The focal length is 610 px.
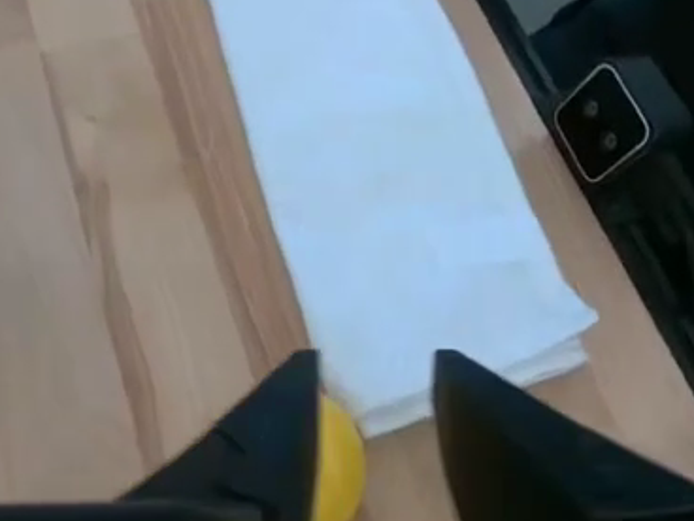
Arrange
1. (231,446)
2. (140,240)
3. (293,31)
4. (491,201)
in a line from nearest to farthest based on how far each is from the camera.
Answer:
1. (231,446)
2. (140,240)
3. (491,201)
4. (293,31)

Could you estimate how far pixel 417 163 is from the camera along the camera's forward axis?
286 mm

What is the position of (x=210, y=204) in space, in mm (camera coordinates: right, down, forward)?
(-60, -24, 264)

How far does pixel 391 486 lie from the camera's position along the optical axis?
23.2cm

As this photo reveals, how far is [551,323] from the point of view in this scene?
0.852ft

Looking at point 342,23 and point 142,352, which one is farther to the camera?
point 342,23

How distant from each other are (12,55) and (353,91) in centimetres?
15.9

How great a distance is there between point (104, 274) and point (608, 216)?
0.771ft

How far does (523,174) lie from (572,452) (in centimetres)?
25.4

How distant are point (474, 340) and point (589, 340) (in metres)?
0.06

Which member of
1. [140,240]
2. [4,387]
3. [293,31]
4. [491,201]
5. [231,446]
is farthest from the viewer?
[293,31]

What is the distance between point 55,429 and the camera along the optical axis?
8.45 inches

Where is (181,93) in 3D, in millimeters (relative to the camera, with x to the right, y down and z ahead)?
(-77, -78, 285)

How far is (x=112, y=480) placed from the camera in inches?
8.33

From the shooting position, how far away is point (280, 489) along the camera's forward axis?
2.56 inches

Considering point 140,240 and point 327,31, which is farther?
point 327,31

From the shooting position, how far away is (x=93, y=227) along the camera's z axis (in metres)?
0.25

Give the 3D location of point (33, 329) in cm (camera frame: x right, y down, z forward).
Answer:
(-12.0, 2.6, 22.7)

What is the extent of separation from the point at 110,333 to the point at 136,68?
0.13 meters

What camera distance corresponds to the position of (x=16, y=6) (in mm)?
286

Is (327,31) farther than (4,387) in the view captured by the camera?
Yes

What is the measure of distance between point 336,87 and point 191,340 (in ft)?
0.46

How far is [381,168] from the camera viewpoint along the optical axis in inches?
11.09
